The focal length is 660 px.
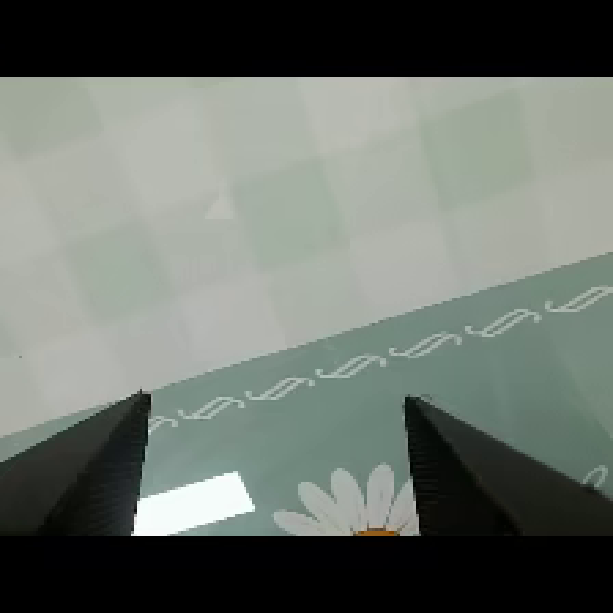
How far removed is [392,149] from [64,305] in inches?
6.16

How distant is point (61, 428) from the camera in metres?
0.32

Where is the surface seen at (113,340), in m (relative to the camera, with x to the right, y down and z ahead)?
(-0.078, 0.011, 0.298)

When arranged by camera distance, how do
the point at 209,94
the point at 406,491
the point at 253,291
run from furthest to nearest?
the point at 406,491, the point at 253,291, the point at 209,94

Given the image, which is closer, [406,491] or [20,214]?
[20,214]

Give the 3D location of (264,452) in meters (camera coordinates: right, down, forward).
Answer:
(-0.010, 0.067, 0.323)

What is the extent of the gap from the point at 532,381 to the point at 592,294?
0.05 m

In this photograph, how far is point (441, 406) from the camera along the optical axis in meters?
0.31

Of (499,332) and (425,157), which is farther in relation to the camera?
(499,332)

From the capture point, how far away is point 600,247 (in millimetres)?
275

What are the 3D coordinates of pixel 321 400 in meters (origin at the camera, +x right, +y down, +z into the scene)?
(0.017, 0.039, 0.309)

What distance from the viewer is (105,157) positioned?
264 mm

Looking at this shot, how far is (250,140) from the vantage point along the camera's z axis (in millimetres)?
260

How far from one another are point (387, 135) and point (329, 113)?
0.02 m

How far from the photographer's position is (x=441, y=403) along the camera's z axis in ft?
1.01

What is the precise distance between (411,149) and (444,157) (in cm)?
1.4

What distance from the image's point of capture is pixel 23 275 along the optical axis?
0.29 meters

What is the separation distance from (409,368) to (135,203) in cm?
14.1

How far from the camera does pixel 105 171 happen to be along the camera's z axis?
266mm

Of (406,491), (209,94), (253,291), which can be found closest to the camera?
(209,94)

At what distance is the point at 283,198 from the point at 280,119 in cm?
3.1

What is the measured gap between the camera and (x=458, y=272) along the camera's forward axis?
0.28m

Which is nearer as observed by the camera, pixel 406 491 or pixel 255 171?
pixel 255 171
